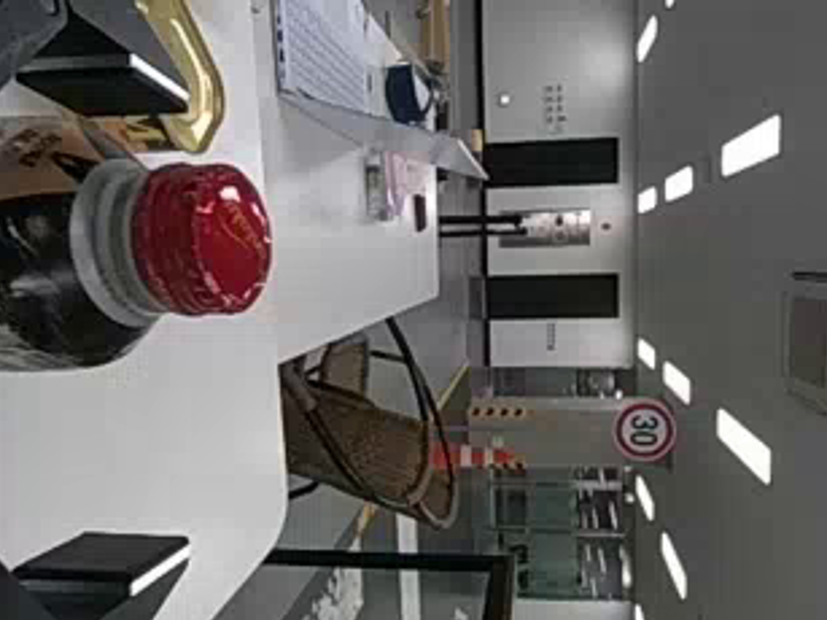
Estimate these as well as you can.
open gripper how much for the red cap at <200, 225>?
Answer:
about 3.4cm
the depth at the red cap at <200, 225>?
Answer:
about 13.4cm
